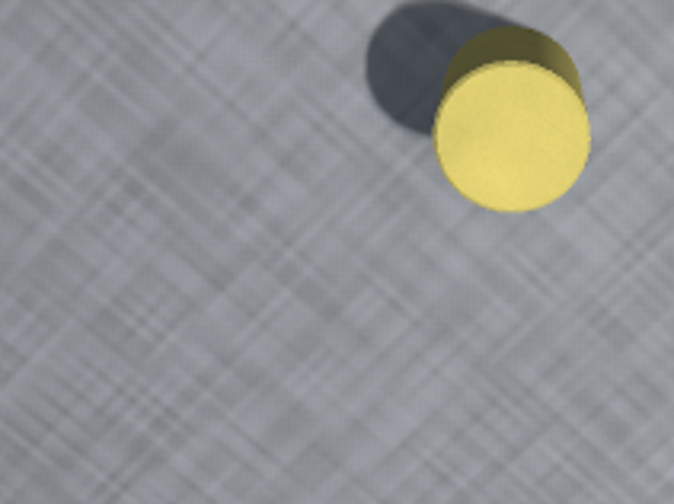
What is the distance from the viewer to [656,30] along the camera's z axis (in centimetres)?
40.1

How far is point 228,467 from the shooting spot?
473 millimetres

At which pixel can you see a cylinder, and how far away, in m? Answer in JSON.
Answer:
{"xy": [512, 119], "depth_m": 0.363}

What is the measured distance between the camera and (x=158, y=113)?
0.431 meters

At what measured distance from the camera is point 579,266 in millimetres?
431

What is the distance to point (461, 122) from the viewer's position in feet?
1.197

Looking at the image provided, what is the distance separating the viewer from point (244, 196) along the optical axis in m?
0.437

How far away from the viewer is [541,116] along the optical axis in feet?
1.185
